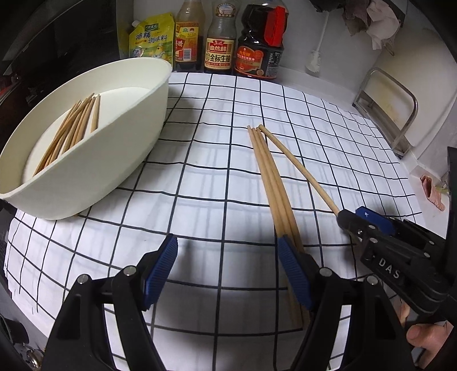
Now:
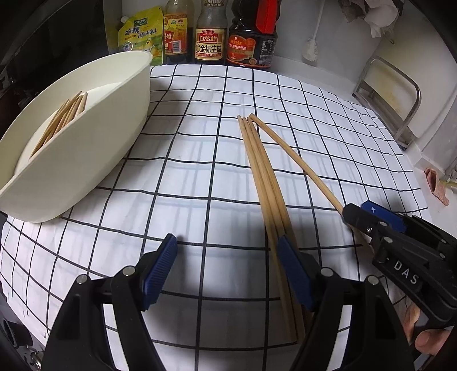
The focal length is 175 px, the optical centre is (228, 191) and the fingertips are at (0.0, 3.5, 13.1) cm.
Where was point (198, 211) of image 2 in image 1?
[216, 211]
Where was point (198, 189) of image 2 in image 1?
[215, 192]
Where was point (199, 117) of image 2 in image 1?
[212, 126]
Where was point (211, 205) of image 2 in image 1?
[228, 207]
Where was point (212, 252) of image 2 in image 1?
[230, 247]
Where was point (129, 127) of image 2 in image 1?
[150, 134]
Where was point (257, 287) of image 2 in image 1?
[268, 278]
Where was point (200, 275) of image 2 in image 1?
[219, 268]
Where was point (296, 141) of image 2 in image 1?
[299, 150]
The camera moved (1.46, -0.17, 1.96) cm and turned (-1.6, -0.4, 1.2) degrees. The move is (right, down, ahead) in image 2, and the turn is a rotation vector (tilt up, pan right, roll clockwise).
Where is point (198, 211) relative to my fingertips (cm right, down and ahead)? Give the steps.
In image 1: (216, 211)
Lens distortion: small
Without the rotation = (216, 211) rotated by (1.6, 0.4, -1.2) degrees = (218, 206)
Disparity in x = 218 − 198 = 20 px
Pixels from centre = 218 − 228 = -10 px
Depth = (focal length × move right − pixels from centre × move ahead) ÷ disparity = (175 × 1.46 − (-10) × 1.96) ÷ 20 = (255.5 − (-19.6)) ÷ 20 = 275.1 ÷ 20 = 13.8 cm
Right of the camera = (x − centre x) × depth ÷ focal length = (198 − 228) × 13.8 ÷ 175 = -2.4 cm
Down from the camera = (y − centre y) × depth ÷ focal length = (211 − 191) × 13.8 ÷ 175 = 1.6 cm
Offset = (right, down, depth) − fingertips = (-2.4, 1.6, 13.8) − (0.0, 3.5, 13.1) = (-2.4, -1.9, 0.7) cm
Between the fingers? maybe
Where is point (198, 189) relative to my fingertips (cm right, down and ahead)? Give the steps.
In image 1: (215, 192)
Lens distortion: small
Without the rotation = (215, 192) rotated by (1.6, 0.4, -1.2) degrees = (216, 187)
Disparity in x = 216 − 198 = 18 px
Pixels from centre = 216 − 228 = -12 px
Depth = (focal length × move right − pixels from centre × move ahead) ÷ disparity = (175 × 1.46 − (-12) × 1.96) ÷ 18 = (255.5 − (-23.52)) ÷ 18 = 279.02 ÷ 18 = 15.5 cm
Right of the camera = (x − centre x) × depth ÷ focal length = (198 − 228) × 15.5 ÷ 175 = -2.7 cm
Down from the camera = (y − centre y) × depth ÷ focal length = (189 − 191) × 15.5 ÷ 175 = -0.2 cm
Offset = (right, down, depth) − fingertips = (-2.7, -0.2, 15.5) − (0.0, 3.5, 13.1) = (-2.7, -3.7, 2.4) cm
Between the fingers? no
